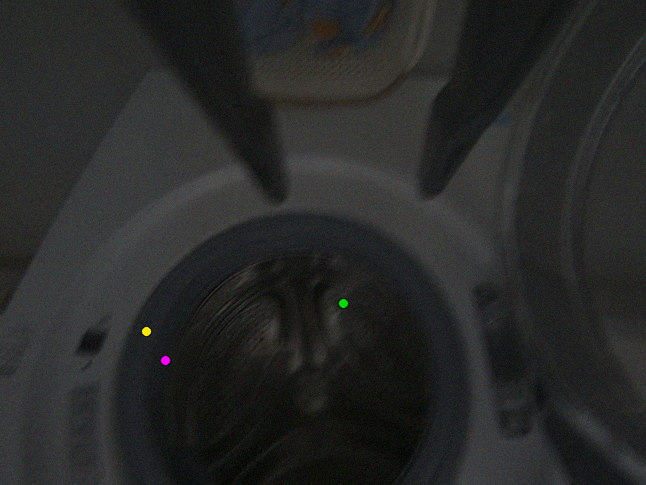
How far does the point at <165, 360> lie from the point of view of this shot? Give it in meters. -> approximately 0.337 meters
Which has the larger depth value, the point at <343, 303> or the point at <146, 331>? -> the point at <343, 303>
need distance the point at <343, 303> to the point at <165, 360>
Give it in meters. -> approximately 0.391 meters
